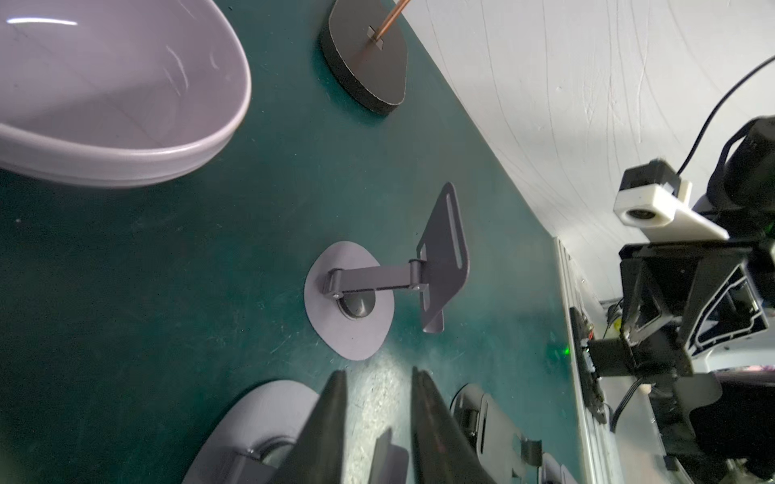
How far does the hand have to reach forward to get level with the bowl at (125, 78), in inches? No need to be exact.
Approx. 4 in
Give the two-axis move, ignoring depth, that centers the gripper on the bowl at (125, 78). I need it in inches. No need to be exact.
Left 6 in / up 4 in
